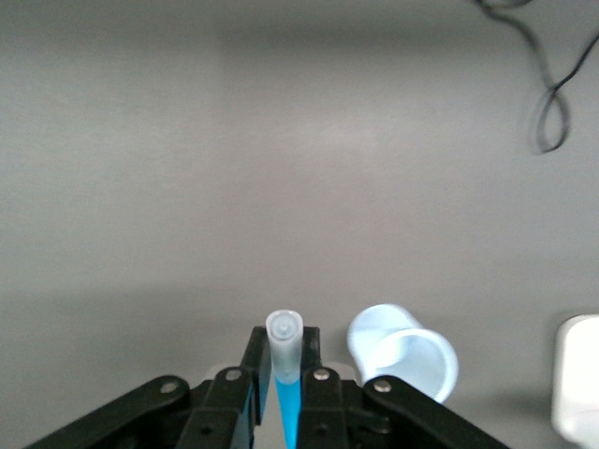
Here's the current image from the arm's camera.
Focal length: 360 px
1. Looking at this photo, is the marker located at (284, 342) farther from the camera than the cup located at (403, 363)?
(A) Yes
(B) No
(B)
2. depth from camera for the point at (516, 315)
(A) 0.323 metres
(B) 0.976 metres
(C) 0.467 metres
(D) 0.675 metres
(C)
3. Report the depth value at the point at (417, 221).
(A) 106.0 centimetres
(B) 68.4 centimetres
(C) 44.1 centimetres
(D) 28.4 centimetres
(C)
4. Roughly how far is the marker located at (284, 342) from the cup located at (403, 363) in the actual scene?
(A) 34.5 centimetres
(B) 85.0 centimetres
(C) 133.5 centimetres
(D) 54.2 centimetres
(A)
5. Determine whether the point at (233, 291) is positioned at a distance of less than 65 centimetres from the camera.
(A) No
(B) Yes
(B)
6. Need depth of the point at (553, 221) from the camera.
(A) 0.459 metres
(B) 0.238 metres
(A)
